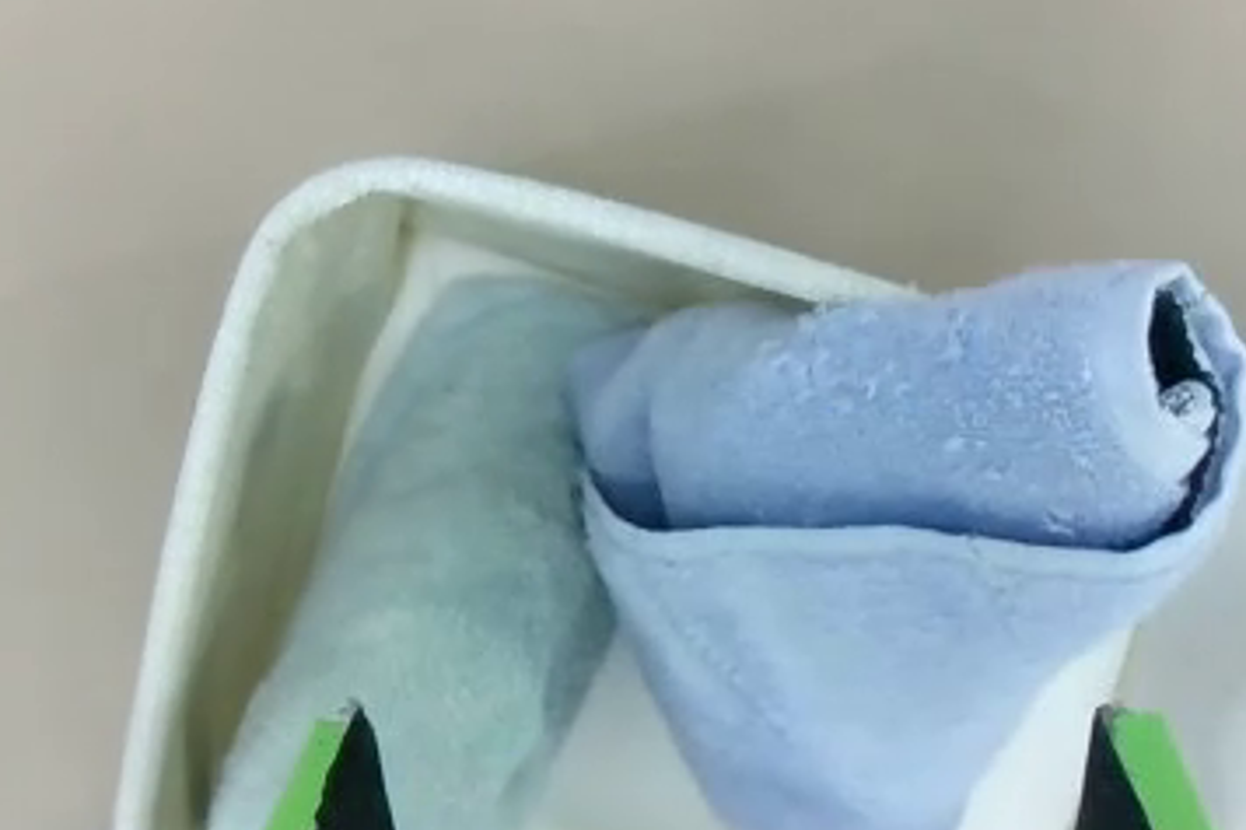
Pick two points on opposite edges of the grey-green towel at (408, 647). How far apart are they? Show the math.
True size ≈ 7.1 cm
Endpoints: (300, 604), (577, 714)
Size in the image = √((577 − 300)² + (714 − 604)²) = 298 px
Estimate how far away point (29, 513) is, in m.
0.355
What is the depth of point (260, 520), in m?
0.271
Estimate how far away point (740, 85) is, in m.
0.370
